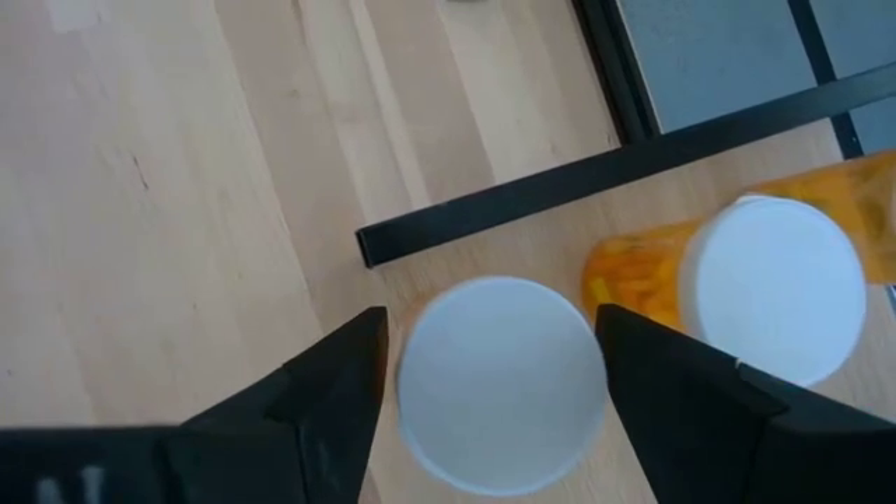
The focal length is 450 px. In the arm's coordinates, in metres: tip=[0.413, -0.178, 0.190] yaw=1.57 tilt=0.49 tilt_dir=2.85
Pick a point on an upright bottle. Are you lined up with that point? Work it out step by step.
Upright bottle: at (503, 381)
Where the gripper would land: (493, 326)
Offset right in the image ≈ -0.002 m
Offset up in the image ≈ -0.010 m
Image right, in the arm's axes = (cos(yaw), sin(yaw)) = (cos(1.57), sin(1.57)) = (0.001, 1.000)
Image up, in the arm's axes = (-sin(yaw), cos(yaw)) = (-1.000, 0.001)
Move = offset right × image right + offset up × image up = -0.002 × (0.001, 1.000) + (-0.010) × (-1.000, 0.001) = (0.010, -0.002) m
Goal = tip + move = (0.413, -0.178) + (0.010, -0.002) = (0.423, -0.180) m
Distance to move = √(0.010² + (-0.002)²) = 0.010 m
Lined up (within 0.02 m)? 0.010 < 0.02, so yes
